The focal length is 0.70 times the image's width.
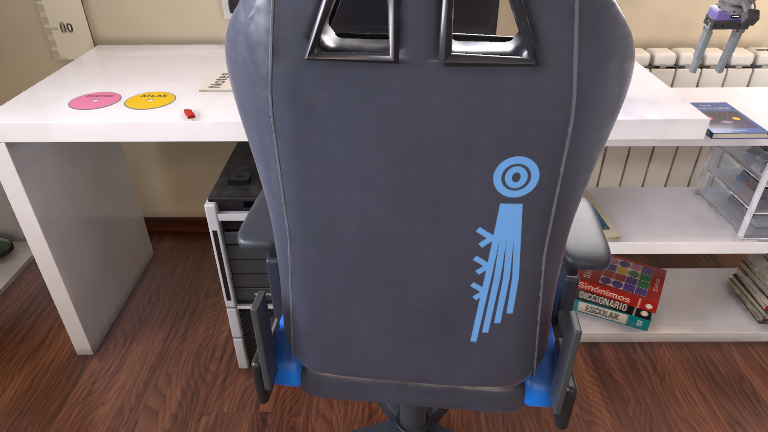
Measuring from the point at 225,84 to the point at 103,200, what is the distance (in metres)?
0.610

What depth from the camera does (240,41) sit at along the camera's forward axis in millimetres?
612

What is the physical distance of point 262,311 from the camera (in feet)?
2.688

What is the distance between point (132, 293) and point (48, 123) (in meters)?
0.799

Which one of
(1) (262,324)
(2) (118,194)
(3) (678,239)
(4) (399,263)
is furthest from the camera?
(2) (118,194)

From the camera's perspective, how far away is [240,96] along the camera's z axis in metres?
0.668

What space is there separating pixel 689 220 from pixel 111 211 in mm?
1753

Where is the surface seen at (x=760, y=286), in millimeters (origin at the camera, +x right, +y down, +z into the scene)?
(1160, 217, 1671)

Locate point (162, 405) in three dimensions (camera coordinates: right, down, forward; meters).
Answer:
(-0.600, 0.513, 1.469)

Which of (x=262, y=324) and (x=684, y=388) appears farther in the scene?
(x=684, y=388)

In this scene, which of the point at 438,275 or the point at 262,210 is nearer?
the point at 438,275

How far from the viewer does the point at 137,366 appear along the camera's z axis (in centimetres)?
158.4

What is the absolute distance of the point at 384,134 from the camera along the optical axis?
2.018 ft

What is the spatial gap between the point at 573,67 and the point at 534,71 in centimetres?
3.9

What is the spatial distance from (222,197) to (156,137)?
0.200m

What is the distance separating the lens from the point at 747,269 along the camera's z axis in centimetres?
173.0

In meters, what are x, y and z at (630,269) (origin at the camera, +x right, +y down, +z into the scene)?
(0.770, 0.167, 1.695)

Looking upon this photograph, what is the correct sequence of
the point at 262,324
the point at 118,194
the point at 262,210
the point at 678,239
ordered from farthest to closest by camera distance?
1. the point at 118,194
2. the point at 678,239
3. the point at 262,210
4. the point at 262,324

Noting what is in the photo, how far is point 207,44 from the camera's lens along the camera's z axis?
1747mm

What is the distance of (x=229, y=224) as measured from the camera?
4.250 feet

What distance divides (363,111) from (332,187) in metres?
0.110

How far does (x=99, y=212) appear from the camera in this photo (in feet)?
5.436

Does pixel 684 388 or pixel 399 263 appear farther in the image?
pixel 684 388
